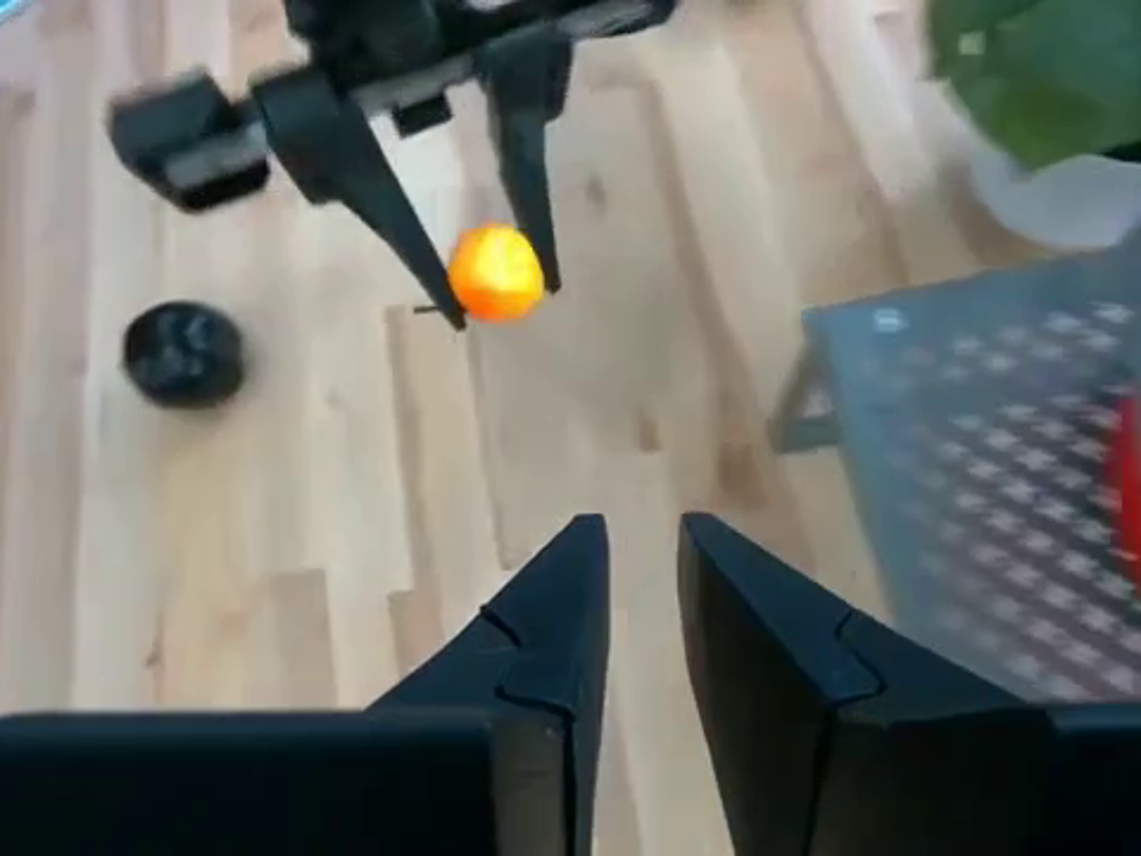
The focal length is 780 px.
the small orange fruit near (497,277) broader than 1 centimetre yes
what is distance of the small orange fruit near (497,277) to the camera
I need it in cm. The camera is 23.9 centimetres from the small orange fruit near (497,277).
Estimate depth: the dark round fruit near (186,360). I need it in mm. Roughly 387 millimetres.
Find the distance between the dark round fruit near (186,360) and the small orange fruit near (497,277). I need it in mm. ~227 millimetres
